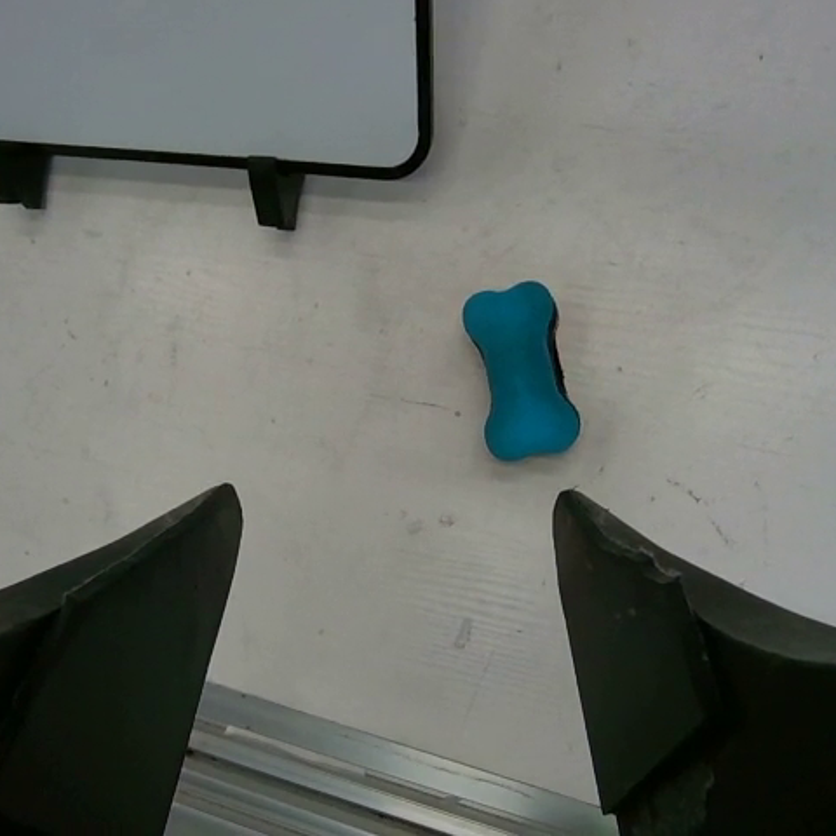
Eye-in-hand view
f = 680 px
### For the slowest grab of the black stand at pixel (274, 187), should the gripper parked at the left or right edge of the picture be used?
Right

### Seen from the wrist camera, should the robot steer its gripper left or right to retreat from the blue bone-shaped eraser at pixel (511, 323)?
Left

